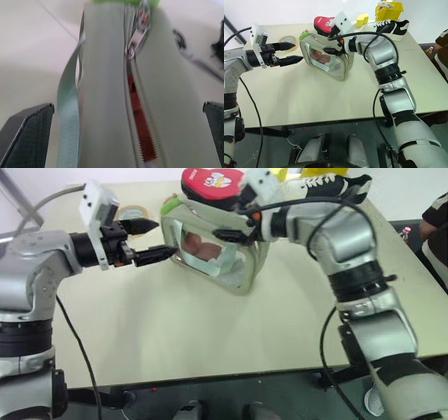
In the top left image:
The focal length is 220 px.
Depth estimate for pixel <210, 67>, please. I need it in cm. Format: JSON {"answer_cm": 39.9}
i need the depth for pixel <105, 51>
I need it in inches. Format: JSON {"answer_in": 5.6}
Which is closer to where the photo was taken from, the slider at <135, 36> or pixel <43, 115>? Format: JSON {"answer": "pixel <43, 115>"}
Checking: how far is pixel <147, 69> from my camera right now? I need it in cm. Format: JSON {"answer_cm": 14.1}
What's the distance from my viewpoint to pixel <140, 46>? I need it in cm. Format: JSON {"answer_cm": 15.1}
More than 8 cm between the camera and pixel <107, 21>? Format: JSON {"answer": true}
